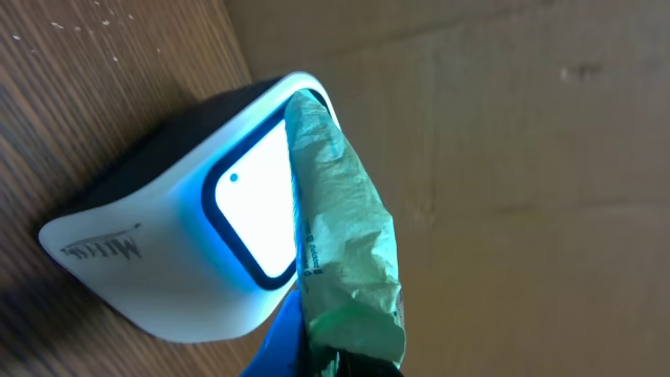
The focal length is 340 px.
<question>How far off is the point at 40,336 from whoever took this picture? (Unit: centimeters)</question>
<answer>roughly 12.5 cm</answer>
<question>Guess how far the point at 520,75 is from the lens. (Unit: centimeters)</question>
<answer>roughly 22.0 cm</answer>
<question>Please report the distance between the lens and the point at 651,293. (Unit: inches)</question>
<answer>roughly 10.0 in</answer>
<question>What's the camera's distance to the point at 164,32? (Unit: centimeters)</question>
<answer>roughly 18.9 cm</answer>
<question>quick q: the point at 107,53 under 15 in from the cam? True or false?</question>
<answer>true</answer>
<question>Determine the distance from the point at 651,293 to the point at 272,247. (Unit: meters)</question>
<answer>roughly 0.291 m</answer>
